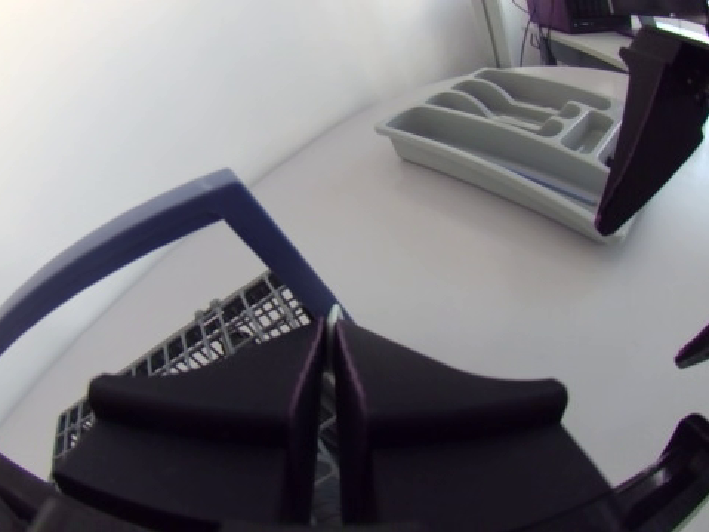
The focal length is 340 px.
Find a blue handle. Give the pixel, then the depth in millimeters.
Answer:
(160, 217), 77 millimeters

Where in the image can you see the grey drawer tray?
[505, 120]

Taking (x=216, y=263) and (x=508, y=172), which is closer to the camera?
(x=508, y=172)

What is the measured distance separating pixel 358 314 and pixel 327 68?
55.6 cm

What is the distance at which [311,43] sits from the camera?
56.9cm

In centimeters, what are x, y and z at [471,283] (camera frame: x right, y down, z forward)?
(10.5, 1.7, 28.8)

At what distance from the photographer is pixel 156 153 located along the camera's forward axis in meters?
0.459

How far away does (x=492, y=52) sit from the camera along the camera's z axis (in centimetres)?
65.2

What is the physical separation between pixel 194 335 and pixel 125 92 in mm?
452

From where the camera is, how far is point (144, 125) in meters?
0.427

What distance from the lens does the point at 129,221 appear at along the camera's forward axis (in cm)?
7.6

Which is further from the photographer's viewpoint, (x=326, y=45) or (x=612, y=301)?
(x=326, y=45)

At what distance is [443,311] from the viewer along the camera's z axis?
279mm

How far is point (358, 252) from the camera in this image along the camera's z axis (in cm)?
36.5

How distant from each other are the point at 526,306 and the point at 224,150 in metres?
0.530

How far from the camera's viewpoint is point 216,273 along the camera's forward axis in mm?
426

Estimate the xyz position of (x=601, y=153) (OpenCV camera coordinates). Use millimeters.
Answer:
(282, -118, 287)

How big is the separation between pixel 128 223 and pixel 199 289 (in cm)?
37.1

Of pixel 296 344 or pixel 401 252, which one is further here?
pixel 401 252
